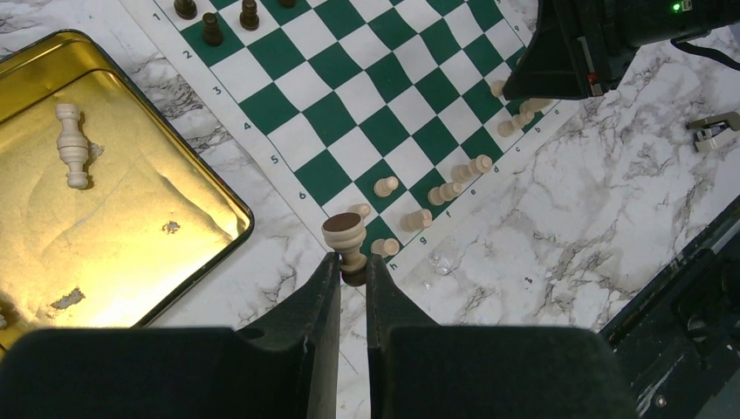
Prompt: What distance separates pixel (513, 147) from the camera?
Response: 39.2 cm

Prompt: Depth check: which is nearer the camera, pixel (359, 275) or pixel (138, 381)?
Response: pixel (138, 381)

Prompt: Distance of pixel (193, 195) from the lens?
Response: 28.9 cm

